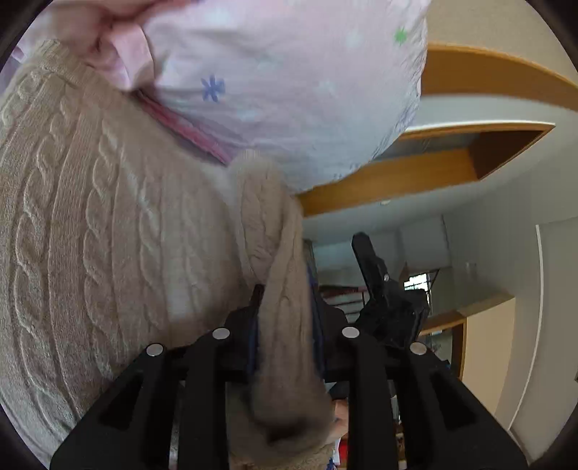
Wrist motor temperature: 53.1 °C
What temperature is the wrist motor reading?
The wrist motor is reading 53.1 °C.
The pillow seen at <289, 83> is how far from the camera?
6.5 inches
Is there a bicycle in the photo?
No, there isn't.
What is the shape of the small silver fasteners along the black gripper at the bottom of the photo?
Round
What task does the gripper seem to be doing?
It seems to be handling or arranging a soft knitted fabric item on a bed.
Looking at this photo, would you say the point at <422, 127> is nearer to the camera than the point at <384, 200>? Write 1 for yes and 0 for no.
1
